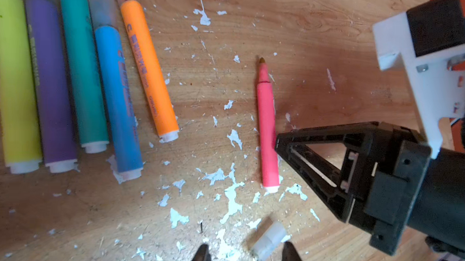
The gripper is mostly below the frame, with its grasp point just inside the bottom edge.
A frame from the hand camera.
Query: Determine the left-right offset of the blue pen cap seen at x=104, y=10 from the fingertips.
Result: 9.3 centimetres to the left.
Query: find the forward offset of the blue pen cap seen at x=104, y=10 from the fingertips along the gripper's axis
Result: About 10.9 centimetres.
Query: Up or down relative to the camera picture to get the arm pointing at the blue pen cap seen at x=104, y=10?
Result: Up.
